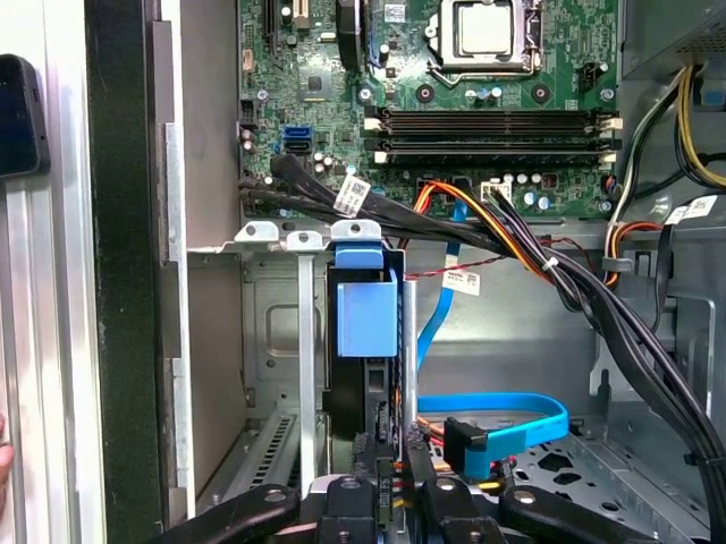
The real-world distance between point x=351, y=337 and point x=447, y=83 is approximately 0.20 m.
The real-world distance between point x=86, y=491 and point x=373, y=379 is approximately 0.29 m.
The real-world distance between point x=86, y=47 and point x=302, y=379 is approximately 0.13 m.
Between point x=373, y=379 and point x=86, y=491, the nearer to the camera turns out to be point x=373, y=379.
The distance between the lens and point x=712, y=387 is 0.21 m.
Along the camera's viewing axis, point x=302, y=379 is 0.16 m out.
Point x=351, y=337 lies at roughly 0.16 m from the camera.
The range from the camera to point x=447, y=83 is 0.29 m.
